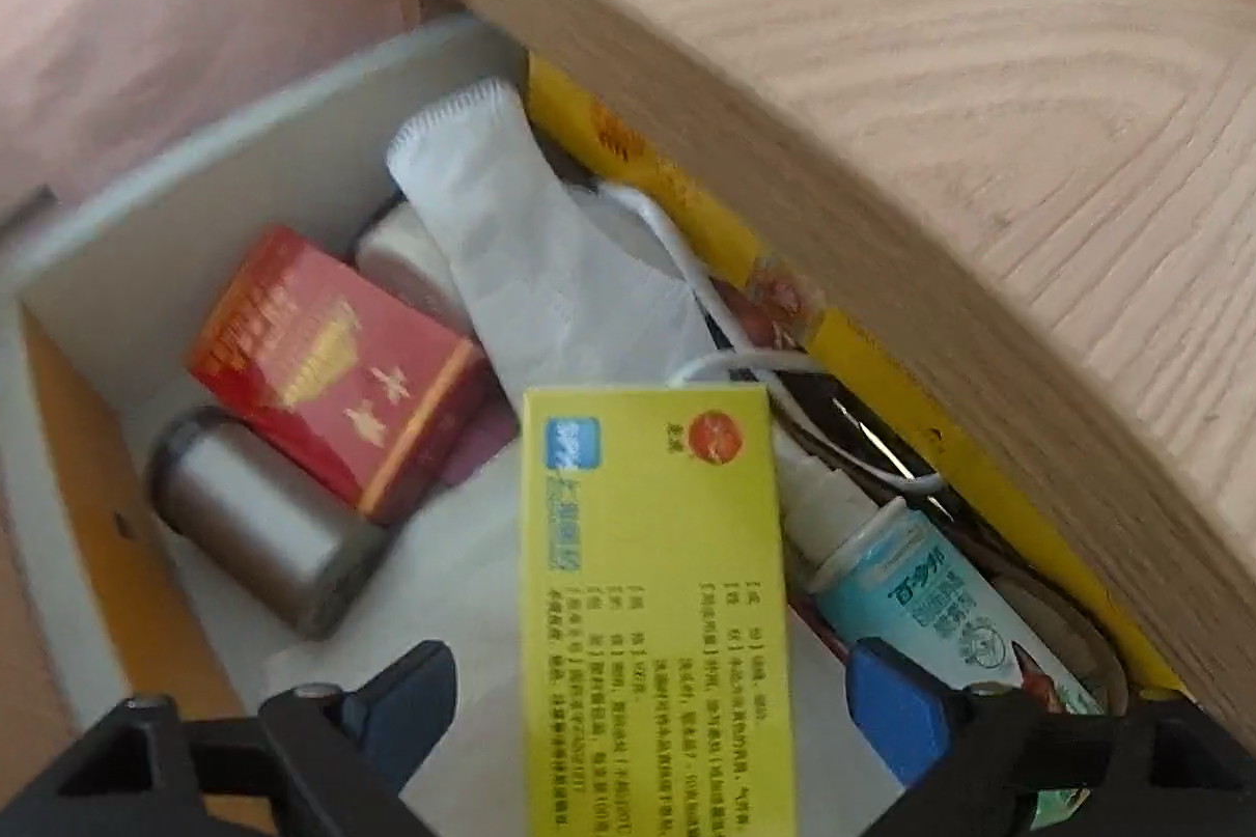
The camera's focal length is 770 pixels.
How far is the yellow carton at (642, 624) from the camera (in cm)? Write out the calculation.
Real size ≈ 5.1 cm
Edges: (522, 630), (786, 619)
Size in pixels = √((786 - 522)² + (630 - 619)²) = 264 px
Distance = focal length × real size / size in pixels = 770 × 5.1 / 264 = 14.9 cm
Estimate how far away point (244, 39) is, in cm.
25.5
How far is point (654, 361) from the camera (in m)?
0.203
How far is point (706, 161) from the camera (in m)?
0.114
